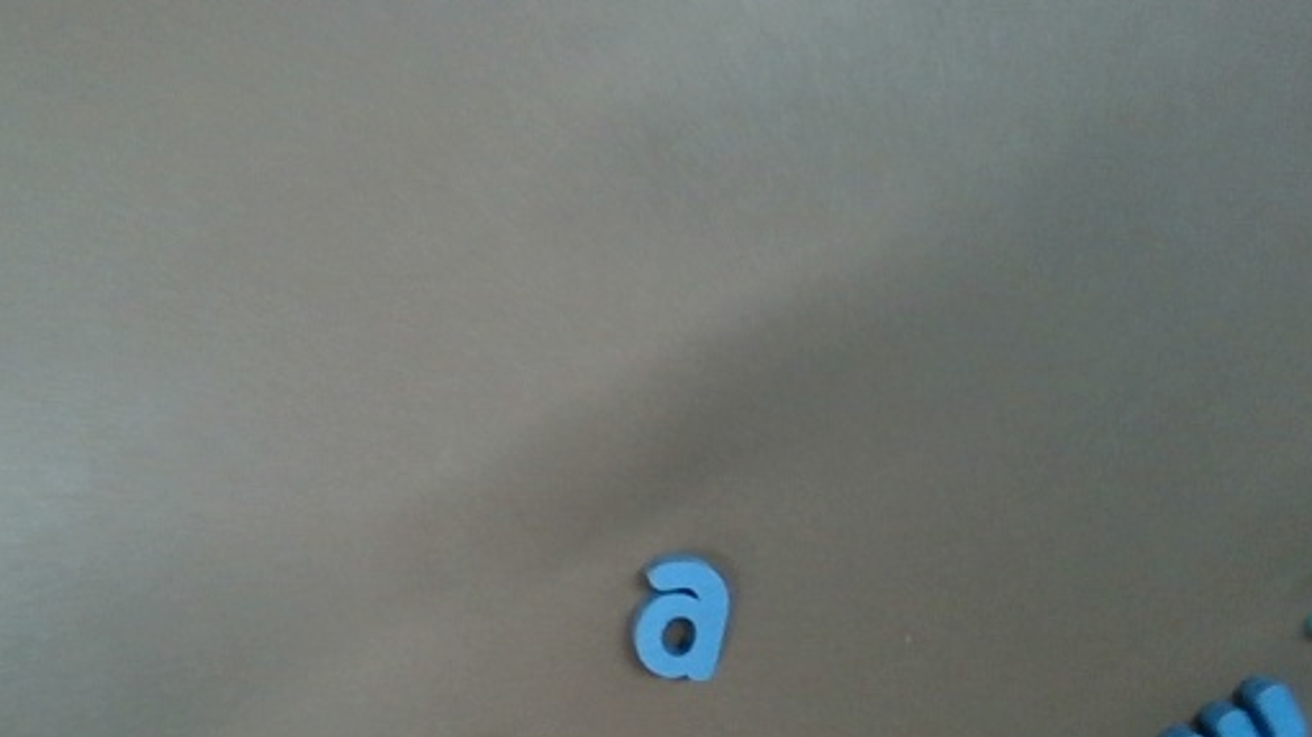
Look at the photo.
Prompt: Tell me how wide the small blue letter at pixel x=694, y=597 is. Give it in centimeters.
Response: 2.4 centimeters

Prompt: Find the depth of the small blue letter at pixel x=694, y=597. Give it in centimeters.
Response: 27.2 centimeters

